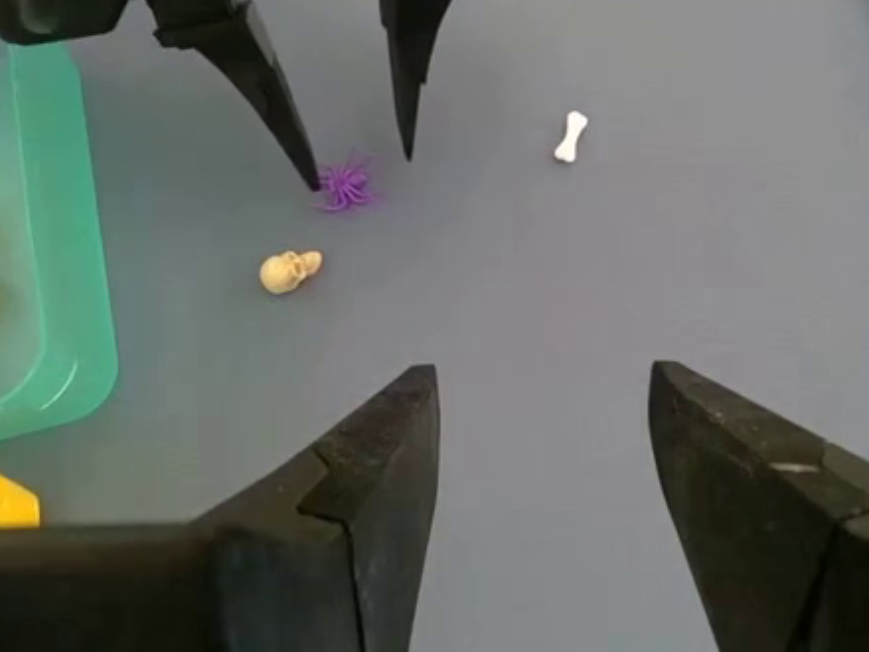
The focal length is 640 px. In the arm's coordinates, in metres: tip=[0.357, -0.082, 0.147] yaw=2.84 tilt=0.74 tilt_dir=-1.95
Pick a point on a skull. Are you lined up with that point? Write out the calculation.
Skull: pixel (289, 269)
Going straight down, the gripper lands at: (477, 489)
Offset right in the image ≈ -0.076 m
Offset up in the image ≈ 0.083 m
Image right, in the arm's axes = (cos(yaw), sin(yaw)) = (cos(2.84), sin(2.84)) = (-0.955, 0.297)
Image up, in the arm's axes = (-sin(yaw), cos(yaw)) = (-0.297, -0.955)
Move = offset right * image right + offset up * image up = -0.076 * (-0.955, 0.297) + 0.083 * (-0.297, -0.955) = (0.048, -0.102) m
Target = tip + move = (0.357, -0.082) + (0.048, -0.102) = (0.405, -0.184) m
Length of the move = sqrt(0.048^2 + (-0.102)^2) = 0.113 m
Lined up (within 0.02 m)? 0.113 >= 0.02, so no
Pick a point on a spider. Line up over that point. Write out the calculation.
Spider: pixel (346, 182)
Going straight down, the gripper lands at: (477, 489)
Offset right in the image ≈ -0.058 m
Offset up in the image ≈ 0.128 m
Image right, in the arm's axes = (cos(yaw), sin(yaw)) = (cos(2.84), sin(2.84)) = (-0.955, 0.297)
Image up, in the arm's axes = (-sin(yaw), cos(yaw)) = (-0.297, -0.955)
Move = offset right * image right + offset up * image up = -0.058 * (-0.955, 0.297) + 0.128 * (-0.297, -0.955) = (0.017, -0.139) m
Target = tip + move = (0.357, -0.082) + (0.017, -0.139) = (0.374, -0.221) m
Length of the move = sqrt(0.017^2 + (-0.139)^2) = 0.140 m
Already lined up (within 0.02 m)? 0.140 >= 0.02, so no
